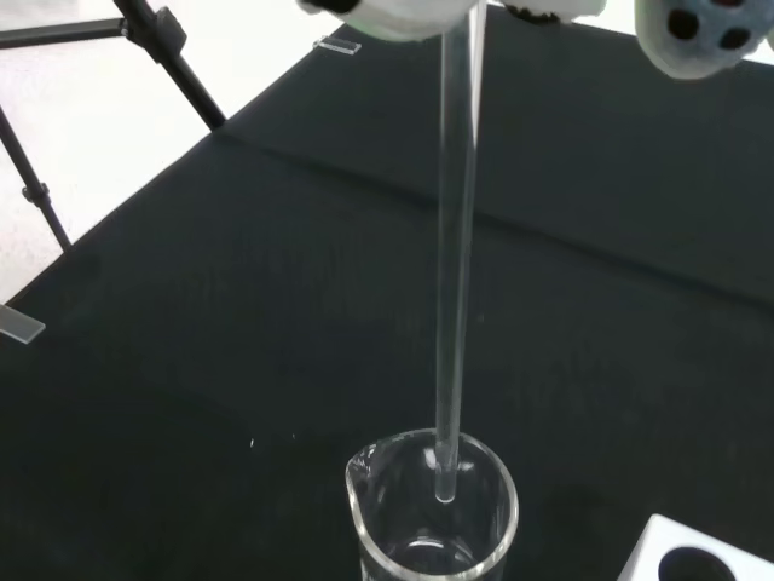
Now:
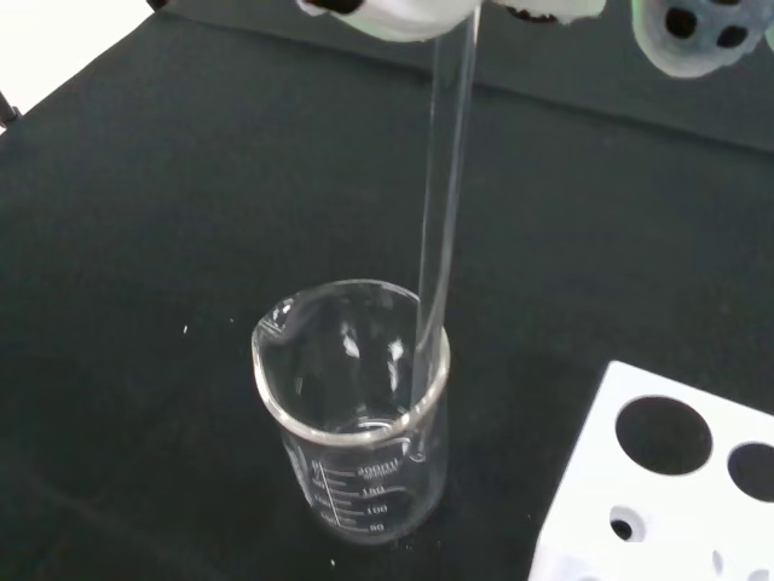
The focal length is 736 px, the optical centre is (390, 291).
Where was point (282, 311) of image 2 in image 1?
[367, 454]
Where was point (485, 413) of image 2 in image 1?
[527, 539]
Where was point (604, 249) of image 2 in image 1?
[627, 386]
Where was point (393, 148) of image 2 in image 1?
[434, 277]
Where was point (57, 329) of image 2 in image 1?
[134, 439]
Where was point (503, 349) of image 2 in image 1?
[541, 477]
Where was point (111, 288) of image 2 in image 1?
[183, 401]
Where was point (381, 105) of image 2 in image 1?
[422, 236]
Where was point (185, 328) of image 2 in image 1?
[251, 442]
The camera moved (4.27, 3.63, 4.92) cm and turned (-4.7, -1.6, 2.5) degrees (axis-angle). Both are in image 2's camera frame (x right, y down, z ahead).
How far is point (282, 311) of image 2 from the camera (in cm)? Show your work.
In image 1: (367, 454)
Lens distortion: small
Corrected for the turn = (367, 454) rotated by (4.7, 1.6, -2.5) degrees = (393, 392)
Disparity in x = 393 - 282 = 111 px
Pixels from centre = 393 - 390 = 3 px
Depth = (focal length * move right - pixels from centre * move ahead) / disparity = (736 * 4.27 - 3 * 4.92) / 111 = (3142.72 - 14.76) / 111 = 3127.96 / 111 = 28.2 cm
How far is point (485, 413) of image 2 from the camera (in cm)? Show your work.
In image 1: (527, 539)
Lens distortion: small
Corrected for the turn = (527, 539) rotated by (4.7, 1.6, -2.5) degrees = (554, 468)
Disparity in x = 554 - 485 = 69 px
Pixels from centre = 554 - 390 = 164 px
Depth = (focal length * move right - pixels from centre * move ahead) / disparity = (736 * 4.27 - 164 * 4.92) / 69 = (3142.72 - 806.88) / 69 = 2335.84 / 69 = 33.9 cm
